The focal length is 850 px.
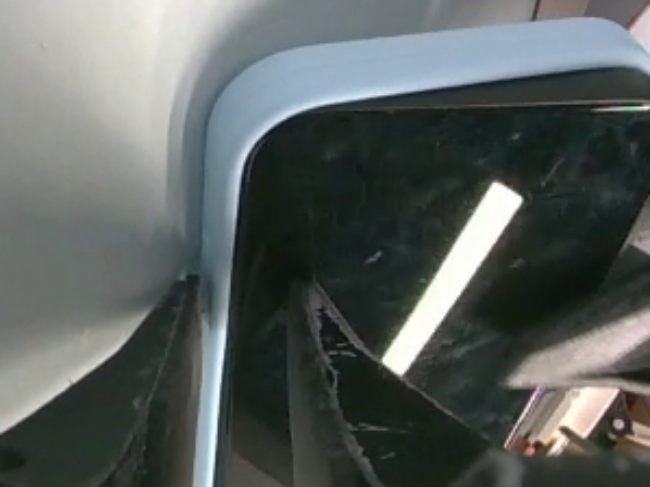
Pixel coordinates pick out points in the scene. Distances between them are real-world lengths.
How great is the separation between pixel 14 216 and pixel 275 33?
48 mm

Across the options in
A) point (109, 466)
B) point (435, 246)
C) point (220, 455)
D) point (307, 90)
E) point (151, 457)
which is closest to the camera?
point (109, 466)

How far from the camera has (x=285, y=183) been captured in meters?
0.125

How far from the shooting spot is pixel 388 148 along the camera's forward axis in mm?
126

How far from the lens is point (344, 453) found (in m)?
0.079

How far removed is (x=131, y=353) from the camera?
107mm

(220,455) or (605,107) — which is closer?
(605,107)

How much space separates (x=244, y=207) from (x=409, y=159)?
26 mm

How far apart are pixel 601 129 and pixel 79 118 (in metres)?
0.083

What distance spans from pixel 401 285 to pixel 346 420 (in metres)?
0.061

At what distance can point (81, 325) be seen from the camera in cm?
12.8

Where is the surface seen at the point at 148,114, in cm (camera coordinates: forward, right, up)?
(11.1, -2.4, 1.7)

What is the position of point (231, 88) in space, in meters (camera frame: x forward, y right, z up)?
(0.123, -0.014, 0.023)

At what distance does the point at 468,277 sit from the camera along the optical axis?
15.1 centimetres

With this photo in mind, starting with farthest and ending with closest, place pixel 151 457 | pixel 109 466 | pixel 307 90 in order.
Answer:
1. pixel 307 90
2. pixel 151 457
3. pixel 109 466

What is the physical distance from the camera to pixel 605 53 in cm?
13.7

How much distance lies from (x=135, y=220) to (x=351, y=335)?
0.036 meters

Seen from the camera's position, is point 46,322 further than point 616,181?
No

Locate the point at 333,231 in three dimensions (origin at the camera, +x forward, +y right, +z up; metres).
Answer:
(0.134, 0.001, 0.002)

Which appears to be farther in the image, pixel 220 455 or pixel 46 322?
pixel 220 455

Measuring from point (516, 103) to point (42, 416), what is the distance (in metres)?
0.080

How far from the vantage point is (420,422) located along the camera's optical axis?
0.285 feet

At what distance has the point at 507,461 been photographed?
4.0cm
